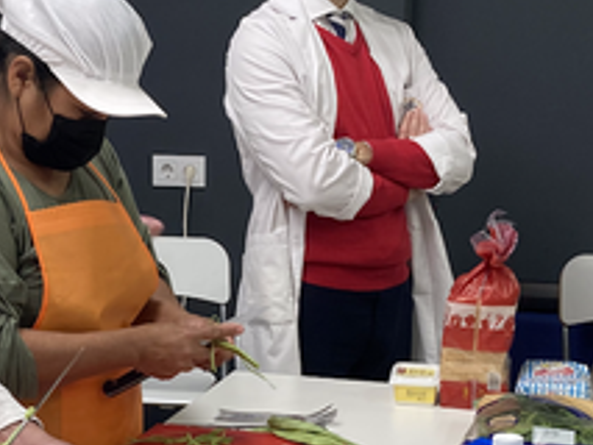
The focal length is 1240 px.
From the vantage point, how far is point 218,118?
4583 mm

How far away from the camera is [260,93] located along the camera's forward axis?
3.29 metres

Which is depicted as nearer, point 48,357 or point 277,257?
point 48,357

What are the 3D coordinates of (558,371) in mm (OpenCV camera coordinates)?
(493, 284, 2397)

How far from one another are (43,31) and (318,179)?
54.8 inches

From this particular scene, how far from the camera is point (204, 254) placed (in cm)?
403

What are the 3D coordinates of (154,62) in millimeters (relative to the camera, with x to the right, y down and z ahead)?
(-528, -591, 4586)

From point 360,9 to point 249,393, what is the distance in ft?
5.14

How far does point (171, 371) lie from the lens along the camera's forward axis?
2.02 metres

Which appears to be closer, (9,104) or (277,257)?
(9,104)

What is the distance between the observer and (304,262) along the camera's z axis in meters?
3.35

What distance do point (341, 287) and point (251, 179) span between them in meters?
0.38

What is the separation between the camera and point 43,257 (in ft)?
6.24

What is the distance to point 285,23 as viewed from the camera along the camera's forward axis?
134 inches

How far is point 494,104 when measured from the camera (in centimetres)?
456

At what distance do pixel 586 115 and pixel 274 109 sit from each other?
1639 millimetres

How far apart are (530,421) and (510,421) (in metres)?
0.03

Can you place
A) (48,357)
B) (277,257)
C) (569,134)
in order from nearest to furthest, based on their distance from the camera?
(48,357) < (277,257) < (569,134)

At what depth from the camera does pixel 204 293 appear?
4.00m

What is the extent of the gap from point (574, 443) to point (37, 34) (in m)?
1.03

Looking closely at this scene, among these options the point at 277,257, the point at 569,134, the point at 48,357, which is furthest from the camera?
the point at 569,134

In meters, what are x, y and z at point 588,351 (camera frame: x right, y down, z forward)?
(1.00, 0.45, 4.36)
